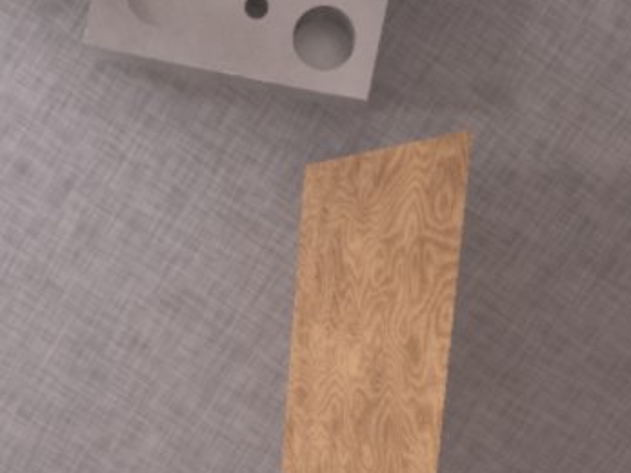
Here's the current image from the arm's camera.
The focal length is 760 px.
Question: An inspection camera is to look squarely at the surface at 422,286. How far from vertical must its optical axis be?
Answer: 78°

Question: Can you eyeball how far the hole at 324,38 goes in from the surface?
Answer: 2.2 cm

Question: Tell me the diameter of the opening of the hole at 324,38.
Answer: 2.6 cm

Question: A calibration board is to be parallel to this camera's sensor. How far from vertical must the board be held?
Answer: 87°

